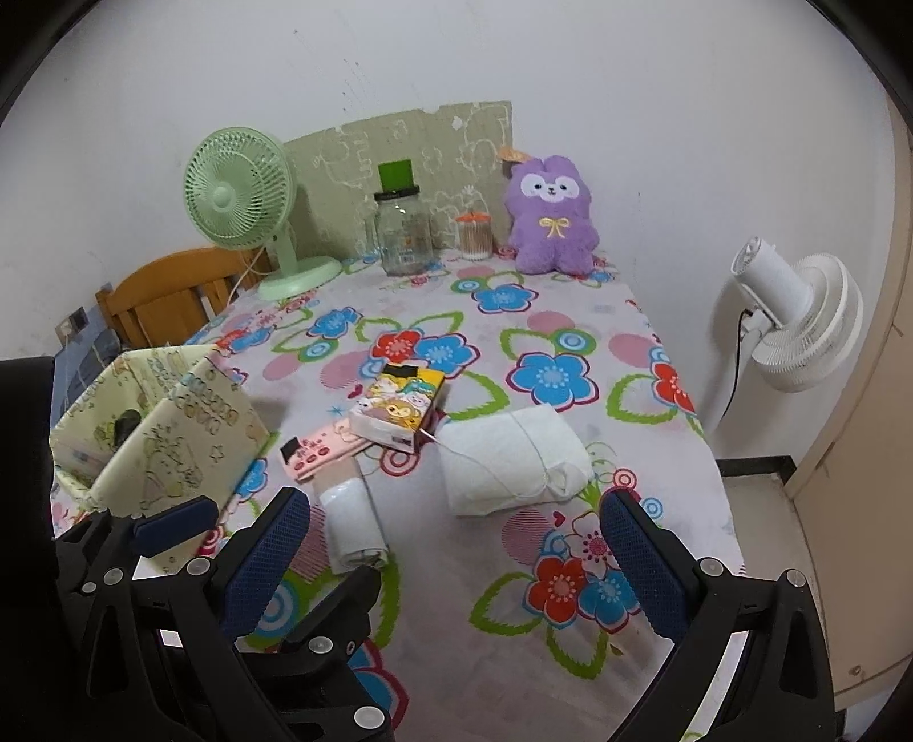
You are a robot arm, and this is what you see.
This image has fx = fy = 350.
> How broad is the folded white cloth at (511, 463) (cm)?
8.9 cm
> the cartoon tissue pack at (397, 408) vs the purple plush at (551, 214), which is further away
the purple plush
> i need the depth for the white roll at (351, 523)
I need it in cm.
19.2 cm
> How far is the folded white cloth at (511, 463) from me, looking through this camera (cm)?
19.8 cm
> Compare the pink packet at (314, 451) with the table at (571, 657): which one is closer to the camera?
the table
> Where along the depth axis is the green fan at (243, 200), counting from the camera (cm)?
39.7 cm
